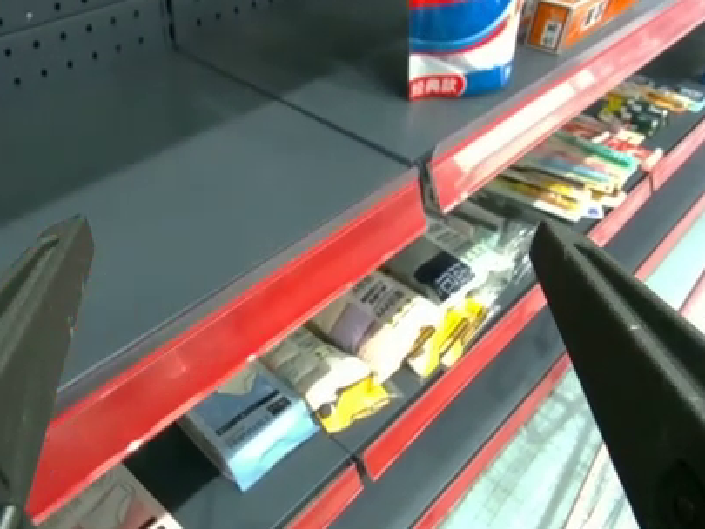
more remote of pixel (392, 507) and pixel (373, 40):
Pixel (392, 507)
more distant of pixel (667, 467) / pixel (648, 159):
Pixel (648, 159)
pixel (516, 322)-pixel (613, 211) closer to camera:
Pixel (516, 322)
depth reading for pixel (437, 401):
31.9 inches
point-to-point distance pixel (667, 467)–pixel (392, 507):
42.0 inches
